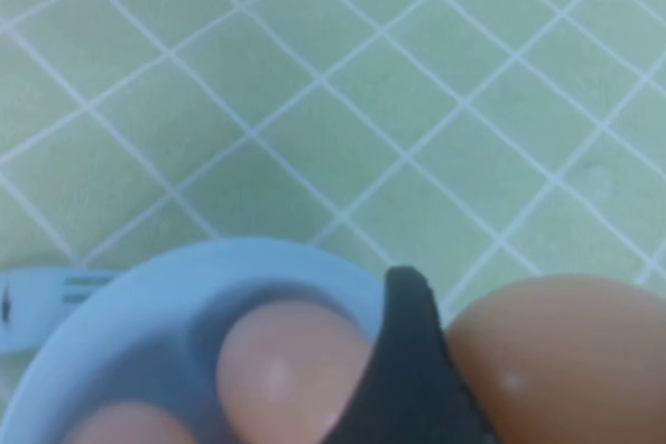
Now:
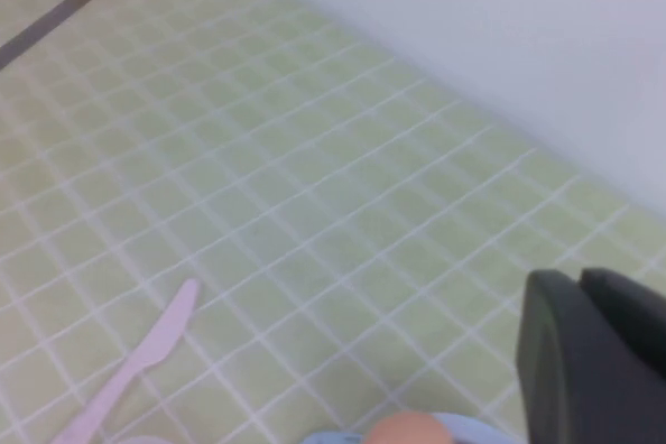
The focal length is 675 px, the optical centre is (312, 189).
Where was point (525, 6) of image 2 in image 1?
out of view
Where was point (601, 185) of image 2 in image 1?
out of view
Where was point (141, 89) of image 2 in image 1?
out of view
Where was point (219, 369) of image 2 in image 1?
out of view
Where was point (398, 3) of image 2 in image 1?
out of view
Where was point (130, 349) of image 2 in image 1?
out of view
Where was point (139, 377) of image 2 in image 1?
out of view
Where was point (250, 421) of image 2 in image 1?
out of view
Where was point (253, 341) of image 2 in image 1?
out of view
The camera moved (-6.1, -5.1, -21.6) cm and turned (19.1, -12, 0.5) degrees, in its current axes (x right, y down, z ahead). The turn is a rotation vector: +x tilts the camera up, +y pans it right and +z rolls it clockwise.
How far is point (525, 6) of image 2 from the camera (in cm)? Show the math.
In image 1: out of view, so can't triangulate
Estimated depth ≈ 58.7 cm
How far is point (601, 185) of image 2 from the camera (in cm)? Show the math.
In image 1: out of view, so can't triangulate
Estimated depth ≈ 61.4 cm
